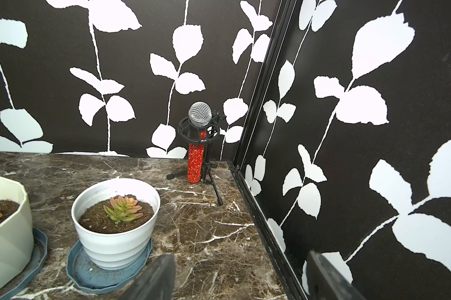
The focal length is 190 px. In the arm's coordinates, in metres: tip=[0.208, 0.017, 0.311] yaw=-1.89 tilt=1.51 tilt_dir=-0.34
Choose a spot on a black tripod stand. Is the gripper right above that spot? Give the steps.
Black tripod stand: pixel (188, 131)
Where the gripper would land: below the picture
Gap right in the picture ≈ -0.093 m
Gap up in the picture ≈ 0.335 m
Picture right, in the arm's axes = (cos(yaw), sin(yaw)) = (cos(-1.89), sin(-1.89)) = (-0.314, -0.949)
Picture up, in the arm's axes = (-sin(yaw), cos(yaw)) = (0.949, -0.314)
Move = gap right * picture right + gap up * picture up = -0.093 * (-0.314, -0.949) + 0.335 * (0.949, -0.314) = (0.347, -0.017) m
New position = tip + move = (0.208, 0.017) + (0.347, -0.017) = (0.555, 0.000) m
Length of the move = sqrt(0.347^2 + (-0.017)^2) = 0.347 m
Lined up (within 0.02 m)? 0.347 >= 0.02, so no
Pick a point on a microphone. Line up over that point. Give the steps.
Microphone: pixel (199, 114)
Where the gripper would land: below the picture
Gap right in the picture ≈ -0.074 m
Gap up in the picture ≈ 0.335 m
Picture right, in the arm's axes = (cos(yaw), sin(yaw)) = (cos(-1.89), sin(-1.89)) = (-0.314, -0.949)
Picture up, in the arm's axes = (-sin(yaw), cos(yaw)) = (0.949, -0.314)
Move = gap right * picture right + gap up * picture up = -0.074 * (-0.314, -0.949) + 0.335 * (0.949, -0.314) = (0.341, -0.035) m
New position = tip + move = (0.208, 0.017) + (0.341, -0.035) = (0.549, -0.018) m
Length of the move = sqrt(0.341^2 + (-0.035)^2) = 0.343 m
Lined up already (within 0.02 m)? 0.343 >= 0.02, so no
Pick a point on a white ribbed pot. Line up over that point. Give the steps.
White ribbed pot: pixel (112, 250)
Where the gripper would land: below the picture
Gap right in the picture ≈ -0.149 m
Gap up in the picture ≈ 0.125 m
Picture right, in the arm's axes = (cos(yaw), sin(yaw)) = (cos(-1.89), sin(-1.89)) = (-0.314, -0.949)
Picture up, in the arm's axes = (-sin(yaw), cos(yaw)) = (0.949, -0.314)
Move = gap right * picture right + gap up * picture up = -0.149 * (-0.314, -0.949) + 0.125 * (0.949, -0.314) = (0.165, 0.102) m
New position = tip + move = (0.208, 0.017) + (0.165, 0.102) = (0.373, 0.119) m
Length of the move = sqrt(0.165^2 + 0.102^2) = 0.194 m
Lined up already (within 0.02 m)? 0.194 >= 0.02, so no
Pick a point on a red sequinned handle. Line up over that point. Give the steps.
Red sequinned handle: pixel (195, 162)
Where the gripper would land: below the picture
Gap right in the picture ≈ -0.070 m
Gap up in the picture ≈ 0.364 m
Picture right, in the arm's axes = (cos(yaw), sin(yaw)) = (cos(-1.89), sin(-1.89)) = (-0.314, -0.949)
Picture up, in the arm's axes = (-sin(yaw), cos(yaw)) = (0.949, -0.314)
Move = gap right * picture right + gap up * picture up = -0.070 * (-0.314, -0.949) + 0.364 * (0.949, -0.314) = (0.367, -0.048) m
New position = tip + move = (0.208, 0.017) + (0.367, -0.048) = (0.575, -0.031) m
Length of the move = sqrt(0.367^2 + (-0.048)^2) = 0.370 m
Lined up already (within 0.02 m)? 0.370 >= 0.02, so no
